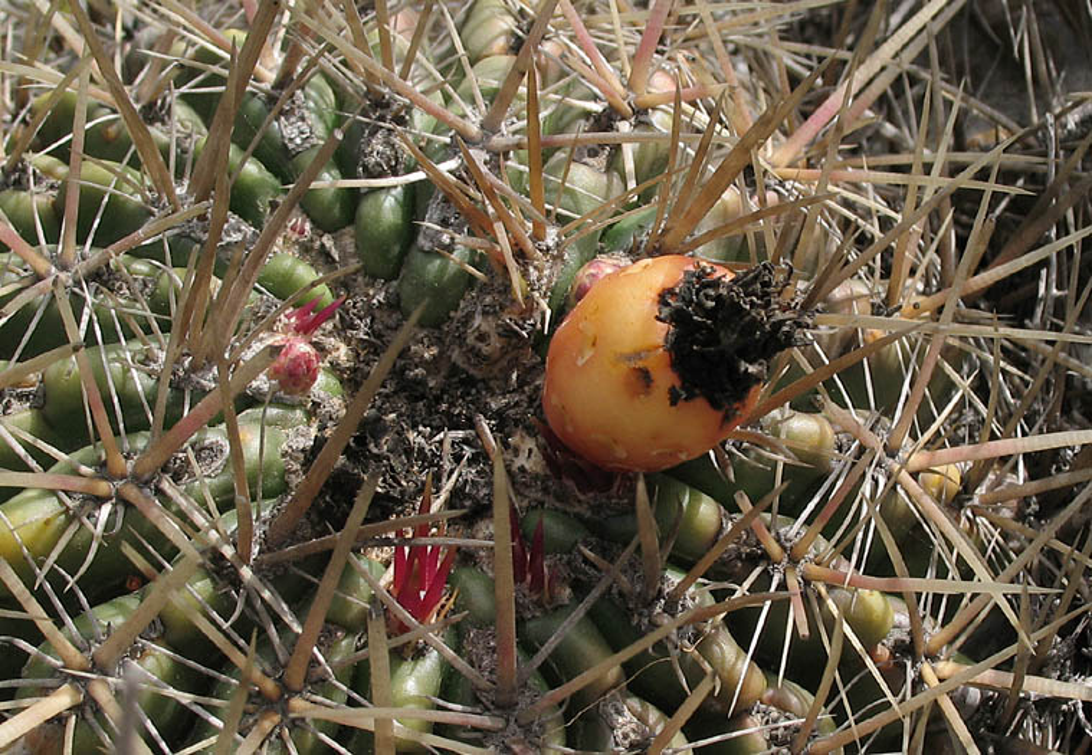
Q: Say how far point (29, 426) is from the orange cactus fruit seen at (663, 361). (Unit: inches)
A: As the crow flies, point (29, 426) to the orange cactus fruit seen at (663, 361) is 2.6 inches.
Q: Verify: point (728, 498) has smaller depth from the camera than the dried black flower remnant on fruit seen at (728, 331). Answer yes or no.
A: no
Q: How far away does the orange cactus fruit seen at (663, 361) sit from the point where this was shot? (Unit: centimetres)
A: From where the picture was taken, the orange cactus fruit seen at (663, 361) is about 14.5 centimetres away.
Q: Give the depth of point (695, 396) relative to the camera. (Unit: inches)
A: From where the picture was taken, point (695, 396) is about 5.8 inches away.
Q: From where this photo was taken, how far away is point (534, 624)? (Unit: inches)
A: From the lens, point (534, 624) is about 6.3 inches away.
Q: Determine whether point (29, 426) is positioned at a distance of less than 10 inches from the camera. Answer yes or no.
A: yes
